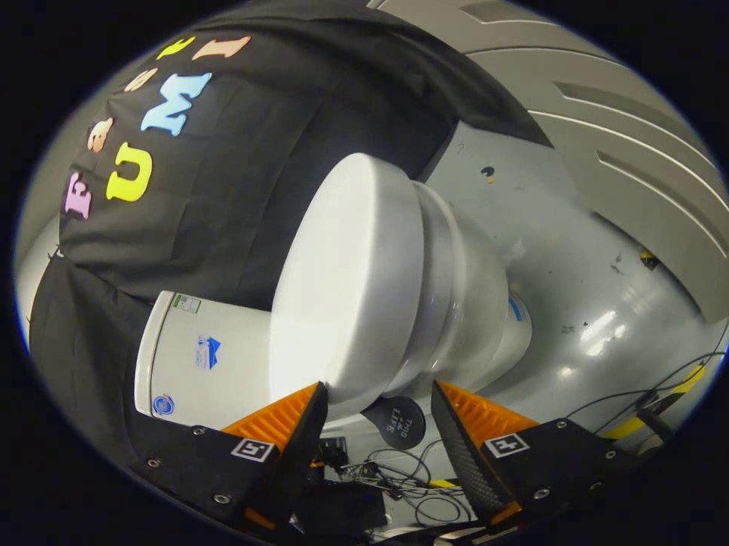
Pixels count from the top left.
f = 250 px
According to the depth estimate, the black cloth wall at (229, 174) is 80.4 cm from the camera.
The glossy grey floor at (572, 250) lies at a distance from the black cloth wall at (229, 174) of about 112.7 cm.
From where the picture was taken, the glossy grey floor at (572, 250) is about 40.0 cm away.
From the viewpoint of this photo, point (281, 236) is 97.9 cm away.
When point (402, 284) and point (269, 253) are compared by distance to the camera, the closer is point (402, 284).
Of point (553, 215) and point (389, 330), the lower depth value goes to point (389, 330).
